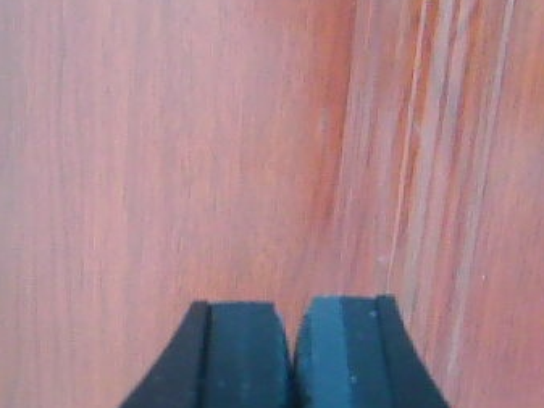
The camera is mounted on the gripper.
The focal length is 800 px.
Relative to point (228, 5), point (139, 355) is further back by 7.0 centimetres.
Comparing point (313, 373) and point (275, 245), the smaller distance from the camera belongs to point (313, 373).
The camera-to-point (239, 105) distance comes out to 29.0 centimetres.
